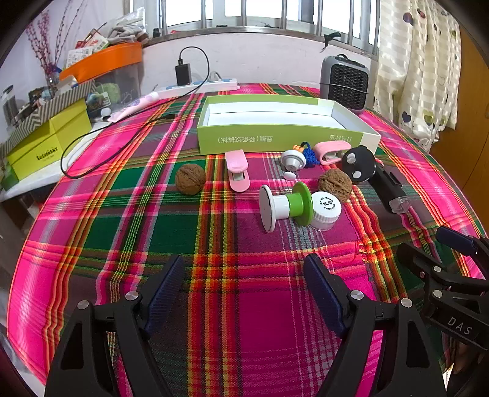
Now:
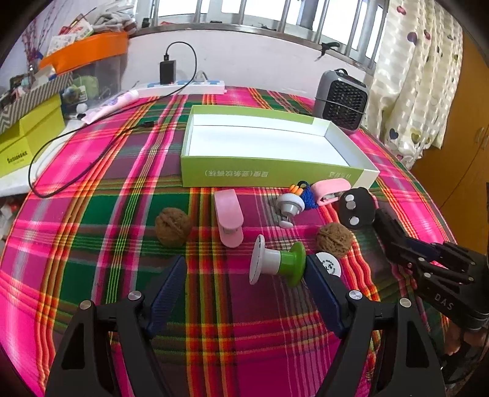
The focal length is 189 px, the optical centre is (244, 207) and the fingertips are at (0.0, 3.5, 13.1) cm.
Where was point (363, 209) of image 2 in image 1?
[364, 164]
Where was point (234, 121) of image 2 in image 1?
[246, 107]
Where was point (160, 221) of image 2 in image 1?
[180, 172]
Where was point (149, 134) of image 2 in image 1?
[171, 123]
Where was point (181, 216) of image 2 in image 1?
[197, 167]
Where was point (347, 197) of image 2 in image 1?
[348, 155]
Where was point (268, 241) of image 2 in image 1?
[274, 189]
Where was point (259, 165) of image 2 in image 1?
[263, 131]
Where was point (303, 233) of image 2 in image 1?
[307, 184]
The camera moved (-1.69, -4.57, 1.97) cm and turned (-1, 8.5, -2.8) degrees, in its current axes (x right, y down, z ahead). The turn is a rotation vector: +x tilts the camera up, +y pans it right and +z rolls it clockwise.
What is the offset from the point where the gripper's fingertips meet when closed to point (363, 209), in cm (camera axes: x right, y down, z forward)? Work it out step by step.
Match in image 1: (364, 164)
Lens distortion: too large to triangulate
Estimated depth ≈ 16.3 cm
Right of the camera ≈ 12.0 cm
Down from the camera ≈ 0.2 cm
Offset = (right, down, depth) − fingertips = (12.0, 0.2, 16.3) − (0.0, 3.5, 13.1) = (12.0, -3.3, 3.2) cm
Between the fingers? no
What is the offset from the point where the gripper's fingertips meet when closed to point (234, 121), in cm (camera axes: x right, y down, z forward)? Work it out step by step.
Match in image 1: (246, 107)
Lens distortion: too large to triangulate
Estimated depth ≈ 26.9 cm
Right of the camera ≈ -1.5 cm
Down from the camera ≈ -13.4 cm
Offset = (right, down, depth) − fingertips = (-1.5, -13.4, 26.9) − (0.0, 3.5, 13.1) = (-1.5, -16.9, 13.8) cm
Between the fingers? no
